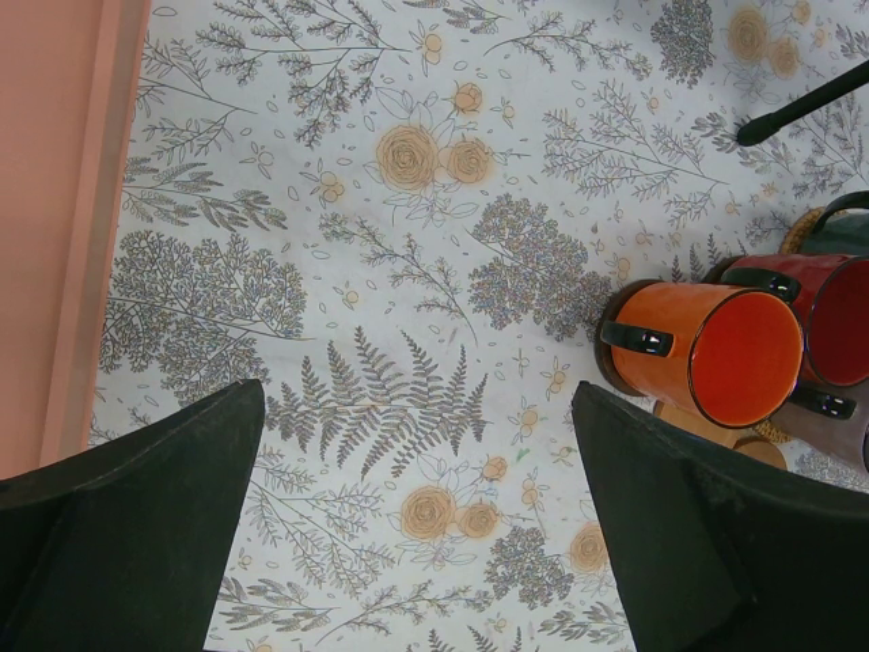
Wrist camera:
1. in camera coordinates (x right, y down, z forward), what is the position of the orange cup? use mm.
(212, 14, 391)
